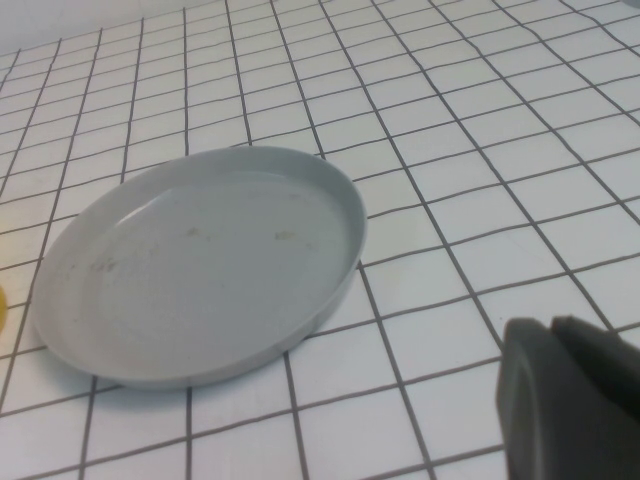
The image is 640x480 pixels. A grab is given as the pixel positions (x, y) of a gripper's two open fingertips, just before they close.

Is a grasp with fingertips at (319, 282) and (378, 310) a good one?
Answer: Yes

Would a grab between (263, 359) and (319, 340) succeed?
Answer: No

